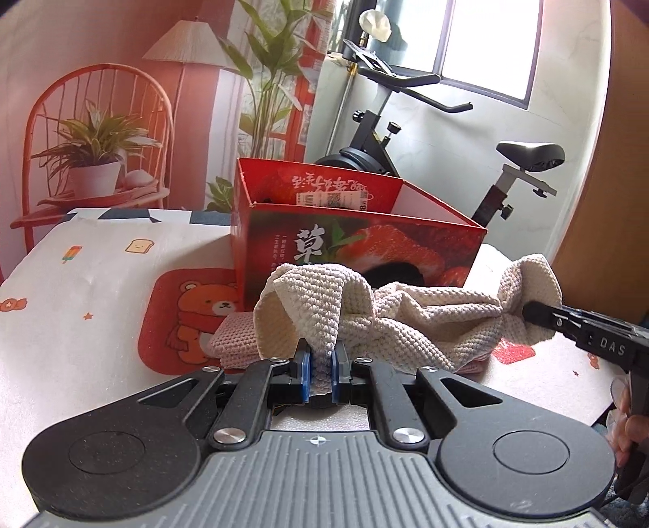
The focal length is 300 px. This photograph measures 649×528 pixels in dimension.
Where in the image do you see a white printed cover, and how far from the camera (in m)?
(81, 284), 0.299 m

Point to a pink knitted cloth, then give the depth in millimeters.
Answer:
[235, 341], 232 millimeters

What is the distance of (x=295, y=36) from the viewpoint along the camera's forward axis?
742 millimetres

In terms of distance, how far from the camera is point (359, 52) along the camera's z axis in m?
0.967

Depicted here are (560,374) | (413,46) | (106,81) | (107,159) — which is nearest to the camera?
(560,374)

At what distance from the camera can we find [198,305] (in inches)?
12.87

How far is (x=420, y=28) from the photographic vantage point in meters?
1.167

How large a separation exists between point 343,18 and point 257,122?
1231 mm

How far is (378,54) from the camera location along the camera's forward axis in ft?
4.526

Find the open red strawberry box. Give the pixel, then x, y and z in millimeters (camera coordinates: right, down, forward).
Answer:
(365,243), at (48, -32, 312)

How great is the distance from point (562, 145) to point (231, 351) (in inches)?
51.31

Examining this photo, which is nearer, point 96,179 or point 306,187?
point 306,187

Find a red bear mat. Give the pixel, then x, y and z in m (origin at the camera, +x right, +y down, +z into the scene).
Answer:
(190, 320), at (-0.138, 0.050, 0.303)

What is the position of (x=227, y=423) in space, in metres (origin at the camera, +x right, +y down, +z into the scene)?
(-0.022, 0.035, 0.064)

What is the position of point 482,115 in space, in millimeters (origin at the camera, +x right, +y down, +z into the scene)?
(689, -672, 1017)

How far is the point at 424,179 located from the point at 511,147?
550 mm

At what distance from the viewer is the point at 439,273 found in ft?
1.216

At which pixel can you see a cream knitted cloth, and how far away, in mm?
(426,320), 189 mm

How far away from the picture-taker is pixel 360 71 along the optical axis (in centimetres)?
86.0

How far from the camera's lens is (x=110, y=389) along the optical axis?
0.202m

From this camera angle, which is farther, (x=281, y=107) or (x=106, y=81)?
(x=281, y=107)

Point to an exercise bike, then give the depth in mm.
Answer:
[367, 133], 1132 mm

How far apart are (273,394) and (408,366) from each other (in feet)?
0.332
